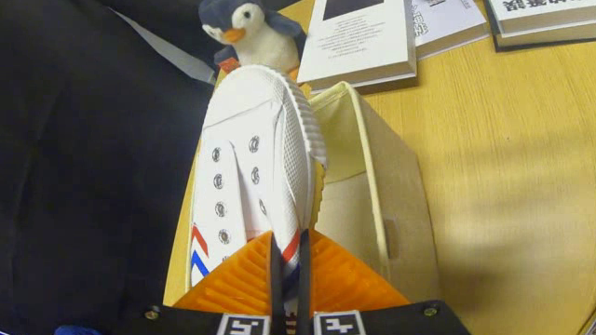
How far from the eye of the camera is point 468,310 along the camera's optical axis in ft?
0.850

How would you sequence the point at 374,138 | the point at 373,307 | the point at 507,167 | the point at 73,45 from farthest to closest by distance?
1. the point at 73,45
2. the point at 507,167
3. the point at 374,138
4. the point at 373,307

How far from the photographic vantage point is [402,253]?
201mm

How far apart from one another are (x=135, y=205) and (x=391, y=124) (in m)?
0.835

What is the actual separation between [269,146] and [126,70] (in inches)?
37.95

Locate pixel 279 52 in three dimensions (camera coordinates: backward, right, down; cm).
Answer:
(-47.1, -3.0, -21.7)

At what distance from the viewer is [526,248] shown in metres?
0.241

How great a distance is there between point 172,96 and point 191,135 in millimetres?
177

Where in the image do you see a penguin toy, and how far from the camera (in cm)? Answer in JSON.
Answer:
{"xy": [249, 28], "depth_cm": 41.6}

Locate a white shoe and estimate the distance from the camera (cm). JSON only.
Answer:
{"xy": [253, 167], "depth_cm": 15.1}

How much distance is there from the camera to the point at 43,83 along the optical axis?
0.623 m

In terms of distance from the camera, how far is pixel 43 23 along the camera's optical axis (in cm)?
58.1

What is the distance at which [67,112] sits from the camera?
0.700 m

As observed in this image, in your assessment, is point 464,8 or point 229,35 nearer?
point 464,8

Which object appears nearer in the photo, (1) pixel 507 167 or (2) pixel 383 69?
(1) pixel 507 167

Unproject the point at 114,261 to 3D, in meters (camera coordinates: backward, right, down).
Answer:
(-0.788, -0.554, 0.362)

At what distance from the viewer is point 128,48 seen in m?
0.851

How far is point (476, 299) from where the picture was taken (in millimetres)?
259

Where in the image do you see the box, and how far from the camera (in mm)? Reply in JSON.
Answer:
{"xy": [379, 186], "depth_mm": 192}

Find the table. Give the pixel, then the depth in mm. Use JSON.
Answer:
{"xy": [523, 140], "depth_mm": 271}

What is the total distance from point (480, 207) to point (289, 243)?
0.255m
